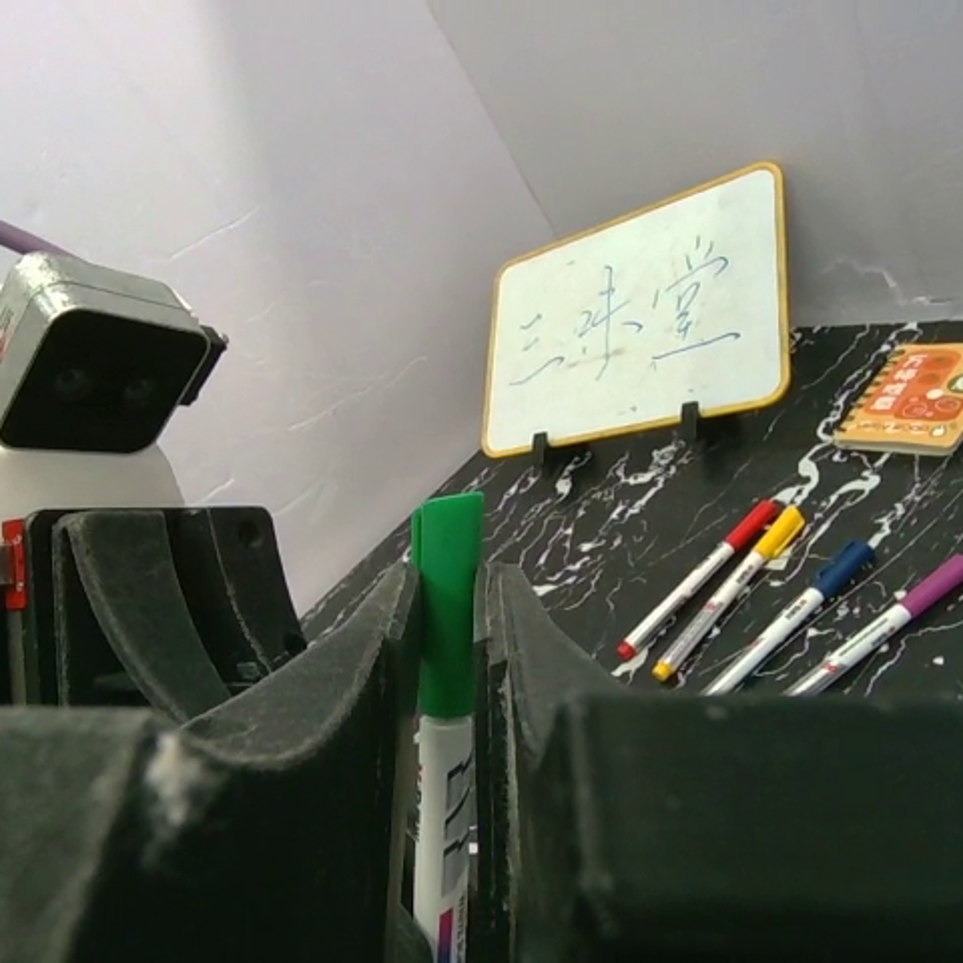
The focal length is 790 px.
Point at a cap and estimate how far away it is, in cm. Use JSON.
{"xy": [448, 582], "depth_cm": 14.4}
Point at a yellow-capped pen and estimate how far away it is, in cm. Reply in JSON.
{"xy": [729, 594], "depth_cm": 47.0}
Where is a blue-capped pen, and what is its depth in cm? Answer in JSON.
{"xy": [793, 620], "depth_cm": 42.9}
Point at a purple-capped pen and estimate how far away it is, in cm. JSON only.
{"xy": [885, 628], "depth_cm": 39.2}
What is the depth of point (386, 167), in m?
0.783
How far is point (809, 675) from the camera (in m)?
0.394
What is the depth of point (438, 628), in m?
0.144
